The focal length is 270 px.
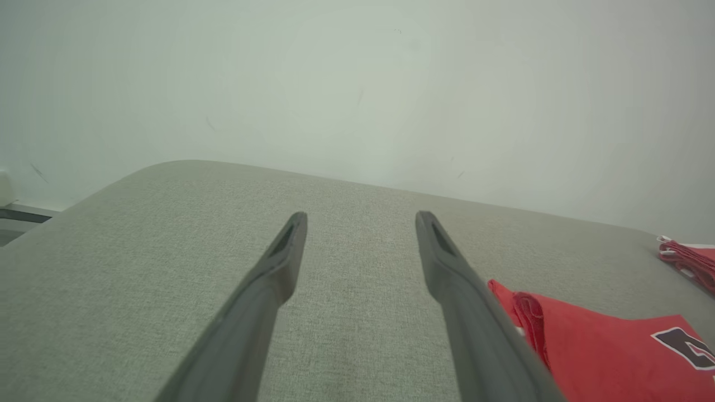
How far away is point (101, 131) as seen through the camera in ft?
1.841

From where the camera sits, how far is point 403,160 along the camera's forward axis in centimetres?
61.5

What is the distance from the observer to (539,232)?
408mm

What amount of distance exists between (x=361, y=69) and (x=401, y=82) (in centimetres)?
8.6

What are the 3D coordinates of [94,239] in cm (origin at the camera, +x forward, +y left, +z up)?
(25.1, 26.2, -2.7)

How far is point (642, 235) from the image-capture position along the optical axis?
0.505 metres

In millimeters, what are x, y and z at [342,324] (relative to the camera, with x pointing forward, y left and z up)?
(213, 13, -90)

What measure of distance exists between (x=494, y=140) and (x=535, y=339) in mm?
509

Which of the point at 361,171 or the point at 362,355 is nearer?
the point at 362,355

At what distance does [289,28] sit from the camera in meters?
0.494

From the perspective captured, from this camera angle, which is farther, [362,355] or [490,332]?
[362,355]

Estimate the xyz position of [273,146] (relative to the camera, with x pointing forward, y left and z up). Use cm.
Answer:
(59.2, 19.1, 14.7)

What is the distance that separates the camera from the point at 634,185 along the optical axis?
65.5 centimetres

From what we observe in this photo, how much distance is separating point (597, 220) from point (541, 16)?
21.18 inches

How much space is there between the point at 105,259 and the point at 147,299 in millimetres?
74

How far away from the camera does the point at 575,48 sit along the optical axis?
0.517 metres

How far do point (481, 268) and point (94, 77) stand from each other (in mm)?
791

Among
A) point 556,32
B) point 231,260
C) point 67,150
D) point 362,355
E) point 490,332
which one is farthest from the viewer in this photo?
point 67,150

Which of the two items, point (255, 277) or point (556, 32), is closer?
point (255, 277)

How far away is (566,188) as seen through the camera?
2.152ft

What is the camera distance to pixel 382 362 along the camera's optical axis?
193mm

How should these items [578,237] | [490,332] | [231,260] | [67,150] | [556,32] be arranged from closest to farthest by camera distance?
[490,332] < [231,260] < [578,237] < [556,32] < [67,150]

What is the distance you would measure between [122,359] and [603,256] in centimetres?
55.5
